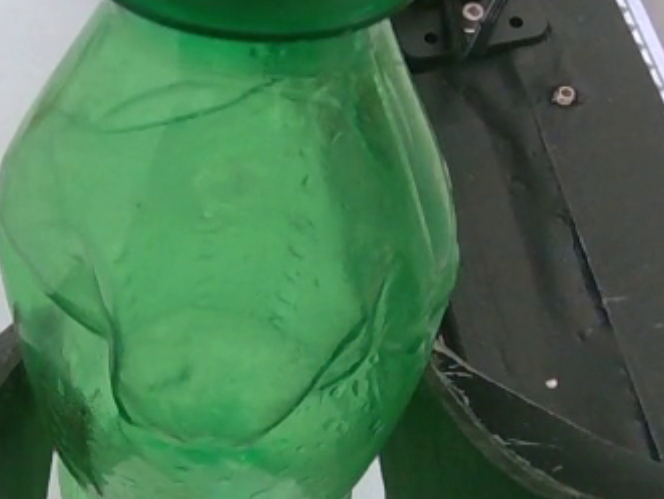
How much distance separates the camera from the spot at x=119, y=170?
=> Approx. 3.1 inches
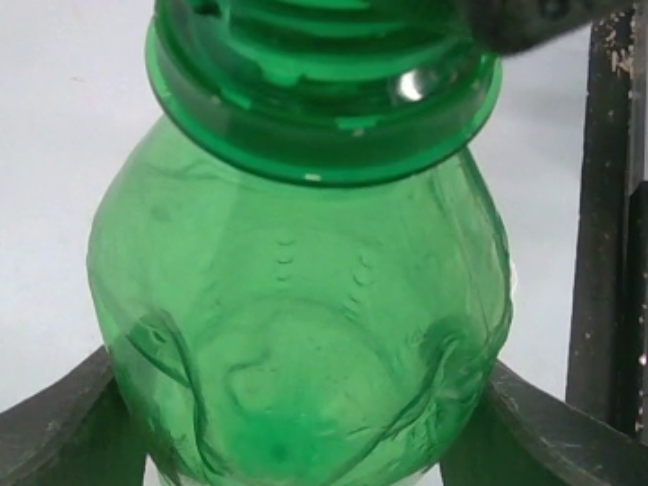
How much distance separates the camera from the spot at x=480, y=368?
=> Approx. 4.0 inches
